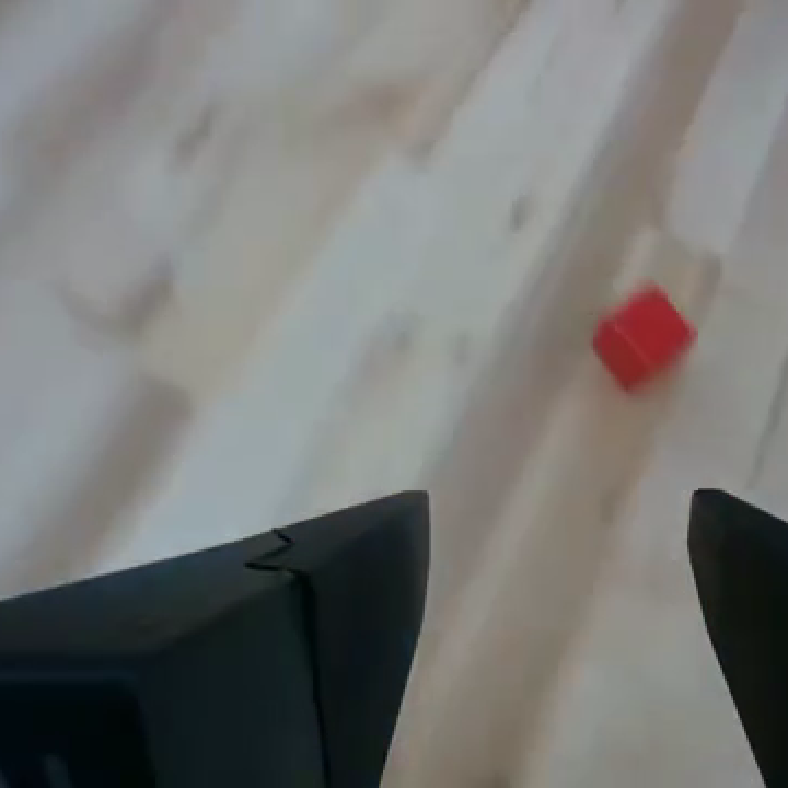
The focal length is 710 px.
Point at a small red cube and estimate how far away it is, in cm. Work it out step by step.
Pixel: (646, 335)
Edge pixels: (607, 366), (676, 308)
Apparent span = √((676 − 607)² + (366 − 308)²) = 90 px
True span ≈ 3.8 cm
Distance from the camera = focal length × true span / apparent span = 710 × 3.8 / 90 = 30.0 cm
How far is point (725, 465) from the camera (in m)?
0.31
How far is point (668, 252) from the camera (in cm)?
35.0
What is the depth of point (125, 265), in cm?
30.6
